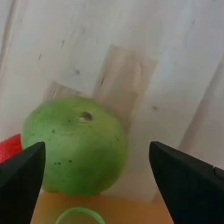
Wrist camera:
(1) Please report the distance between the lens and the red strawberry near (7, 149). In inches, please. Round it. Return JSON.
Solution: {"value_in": 7}
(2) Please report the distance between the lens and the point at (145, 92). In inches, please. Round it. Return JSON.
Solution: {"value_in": 7}
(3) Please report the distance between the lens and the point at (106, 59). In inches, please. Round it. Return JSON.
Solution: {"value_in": 7}
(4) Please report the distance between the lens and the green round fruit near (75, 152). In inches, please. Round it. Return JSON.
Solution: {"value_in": 5}
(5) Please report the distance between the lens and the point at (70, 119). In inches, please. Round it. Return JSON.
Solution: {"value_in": 5}
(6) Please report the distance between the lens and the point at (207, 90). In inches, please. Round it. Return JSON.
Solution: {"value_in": 7}
